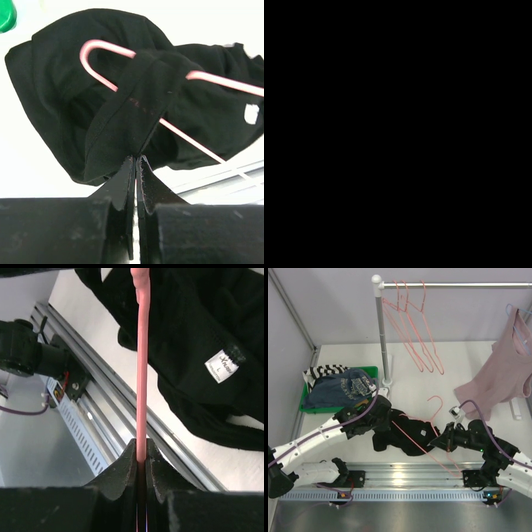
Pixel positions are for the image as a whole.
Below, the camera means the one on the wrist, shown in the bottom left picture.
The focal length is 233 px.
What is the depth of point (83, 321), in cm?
47.8
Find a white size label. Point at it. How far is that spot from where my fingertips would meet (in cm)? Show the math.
Where the fingertips would meet: at (142, 443), depth ≈ 14.9 cm
White size label: at (221, 366), depth ≈ 19.1 cm
Ahead = object depth - fingertip depth = 19.1 - 14.9 = 4.2 cm
Right of the fingertips ≈ 6.4 cm
Down from the fingertips ≈ -5.8 cm
Total distance = √(ahead² + right² + down²) = √(4.2² + 6.4² + (-5.8)²) = 9.6 cm
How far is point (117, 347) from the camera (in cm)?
39.4
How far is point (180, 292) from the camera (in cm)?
25.1
